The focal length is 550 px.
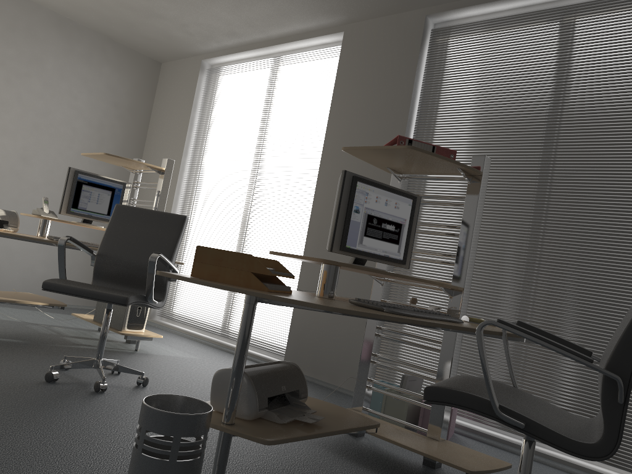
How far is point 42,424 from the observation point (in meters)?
2.30

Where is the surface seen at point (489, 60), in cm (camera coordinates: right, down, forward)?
(123, -125, 388)

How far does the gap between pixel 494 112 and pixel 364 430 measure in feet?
8.26

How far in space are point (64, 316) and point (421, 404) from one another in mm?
3856

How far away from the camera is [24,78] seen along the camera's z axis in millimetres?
5435

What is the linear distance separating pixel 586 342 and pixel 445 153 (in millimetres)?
1457

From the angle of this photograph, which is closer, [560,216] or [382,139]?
[560,216]

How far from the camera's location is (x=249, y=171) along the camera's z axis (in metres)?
5.34

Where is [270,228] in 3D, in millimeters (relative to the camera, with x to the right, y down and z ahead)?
(-433, -84, 5153)

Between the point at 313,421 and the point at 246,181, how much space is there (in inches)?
143

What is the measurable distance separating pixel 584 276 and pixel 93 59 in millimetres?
5287

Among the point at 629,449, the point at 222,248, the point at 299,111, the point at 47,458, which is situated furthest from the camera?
the point at 222,248

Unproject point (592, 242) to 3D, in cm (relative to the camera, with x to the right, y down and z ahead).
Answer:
(163, 3, 323)

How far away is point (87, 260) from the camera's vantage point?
608 centimetres

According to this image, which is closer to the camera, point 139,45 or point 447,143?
point 447,143

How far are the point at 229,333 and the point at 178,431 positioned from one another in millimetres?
3606

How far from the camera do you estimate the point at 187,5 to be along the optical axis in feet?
16.1

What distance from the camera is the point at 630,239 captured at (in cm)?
310

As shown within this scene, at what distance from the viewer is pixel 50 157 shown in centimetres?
569

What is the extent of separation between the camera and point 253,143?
537cm

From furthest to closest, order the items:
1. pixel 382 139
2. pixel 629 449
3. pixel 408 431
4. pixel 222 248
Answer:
pixel 222 248
pixel 382 139
pixel 629 449
pixel 408 431

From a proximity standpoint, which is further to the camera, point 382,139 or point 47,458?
point 382,139

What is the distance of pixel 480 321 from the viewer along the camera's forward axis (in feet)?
8.24
